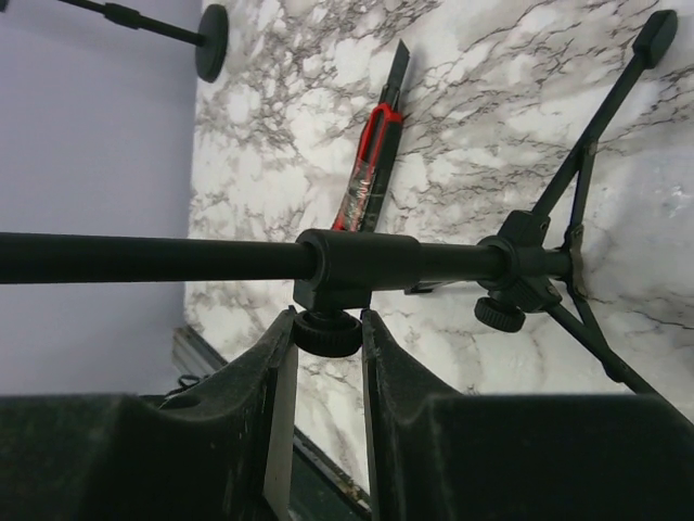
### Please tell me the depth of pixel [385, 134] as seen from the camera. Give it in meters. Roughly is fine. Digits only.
0.31

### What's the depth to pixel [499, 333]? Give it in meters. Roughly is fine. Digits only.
0.25

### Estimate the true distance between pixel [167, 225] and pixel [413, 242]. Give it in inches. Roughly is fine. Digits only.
28

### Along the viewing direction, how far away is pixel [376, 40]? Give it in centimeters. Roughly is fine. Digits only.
34

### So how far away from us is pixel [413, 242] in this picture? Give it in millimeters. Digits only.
142

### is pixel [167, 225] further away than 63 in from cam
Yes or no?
no

